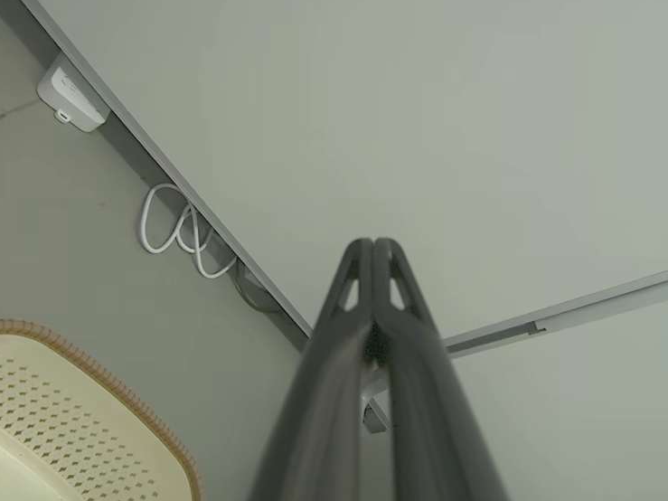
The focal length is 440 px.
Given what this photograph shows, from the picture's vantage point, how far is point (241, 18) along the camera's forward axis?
1.904 feet

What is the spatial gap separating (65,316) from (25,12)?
47.2 centimetres

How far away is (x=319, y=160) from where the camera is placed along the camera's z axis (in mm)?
692

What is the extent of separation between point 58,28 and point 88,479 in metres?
0.57

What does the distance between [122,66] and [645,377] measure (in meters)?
1.15

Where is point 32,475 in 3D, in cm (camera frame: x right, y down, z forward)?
(-30.5, 22.8, 48.8)

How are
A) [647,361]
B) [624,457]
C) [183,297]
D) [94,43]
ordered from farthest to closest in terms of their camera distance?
[624,457] > [647,361] > [183,297] > [94,43]

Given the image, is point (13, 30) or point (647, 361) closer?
point (13, 30)

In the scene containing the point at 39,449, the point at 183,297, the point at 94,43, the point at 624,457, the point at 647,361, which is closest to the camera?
the point at 39,449

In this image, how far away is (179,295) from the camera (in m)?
0.77

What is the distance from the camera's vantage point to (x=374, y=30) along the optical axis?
22.19 inches

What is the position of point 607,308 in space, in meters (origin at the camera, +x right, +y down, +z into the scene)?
(0.524, 0.114, 0.806)

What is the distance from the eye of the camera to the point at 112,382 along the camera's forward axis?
1.428ft

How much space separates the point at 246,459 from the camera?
76.5 centimetres

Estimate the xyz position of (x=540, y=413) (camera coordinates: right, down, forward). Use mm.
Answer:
(487, 387, 1024)

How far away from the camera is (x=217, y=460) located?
71.8cm

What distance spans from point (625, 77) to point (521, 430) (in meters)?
0.87

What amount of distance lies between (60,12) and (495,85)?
23.68 inches

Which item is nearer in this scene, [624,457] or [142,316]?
[142,316]

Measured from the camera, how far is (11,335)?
0.39 m

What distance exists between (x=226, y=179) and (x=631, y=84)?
2.040 feet

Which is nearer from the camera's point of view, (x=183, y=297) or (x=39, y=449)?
(x=39, y=449)

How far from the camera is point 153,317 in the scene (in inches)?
27.78
